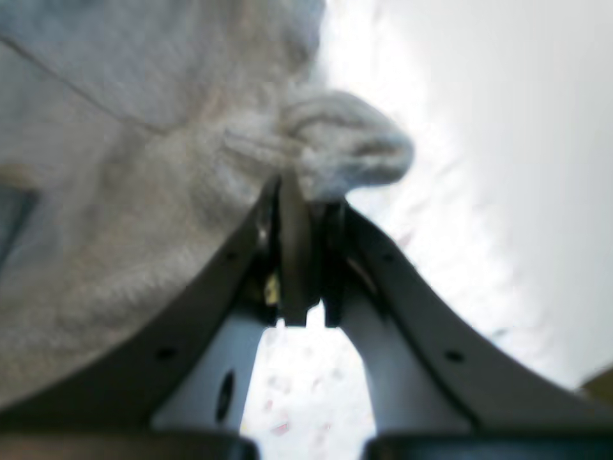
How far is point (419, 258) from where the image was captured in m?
0.237

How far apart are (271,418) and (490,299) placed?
16.8 cm

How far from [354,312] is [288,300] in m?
0.019

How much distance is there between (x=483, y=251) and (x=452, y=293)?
0.036 metres

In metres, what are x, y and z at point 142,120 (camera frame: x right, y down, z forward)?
(-0.093, -0.062, 0.200)

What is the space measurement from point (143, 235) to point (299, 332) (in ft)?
0.372

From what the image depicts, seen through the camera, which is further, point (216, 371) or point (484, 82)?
point (484, 82)

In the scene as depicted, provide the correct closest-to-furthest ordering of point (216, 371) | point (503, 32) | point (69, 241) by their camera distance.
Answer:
point (216, 371) → point (69, 241) → point (503, 32)

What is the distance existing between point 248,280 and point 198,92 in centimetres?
15.7

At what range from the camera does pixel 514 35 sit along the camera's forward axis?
24.4cm

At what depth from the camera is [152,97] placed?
0.199 meters

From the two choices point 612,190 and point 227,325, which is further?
point 612,190

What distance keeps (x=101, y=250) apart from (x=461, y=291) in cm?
22.7

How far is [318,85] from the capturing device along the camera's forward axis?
21.8 centimetres

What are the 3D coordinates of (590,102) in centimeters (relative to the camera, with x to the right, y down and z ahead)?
(20.4, -9.1, 24.8)

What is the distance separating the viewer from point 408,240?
0.775ft

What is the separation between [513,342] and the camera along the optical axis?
240 mm

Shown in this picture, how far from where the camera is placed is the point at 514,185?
0.794ft

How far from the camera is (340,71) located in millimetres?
232

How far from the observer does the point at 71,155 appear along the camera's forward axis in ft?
0.650

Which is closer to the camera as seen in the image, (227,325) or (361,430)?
(227,325)

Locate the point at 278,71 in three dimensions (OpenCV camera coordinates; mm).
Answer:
(-16, -91, 200)

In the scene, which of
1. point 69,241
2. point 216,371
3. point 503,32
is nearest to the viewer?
point 216,371
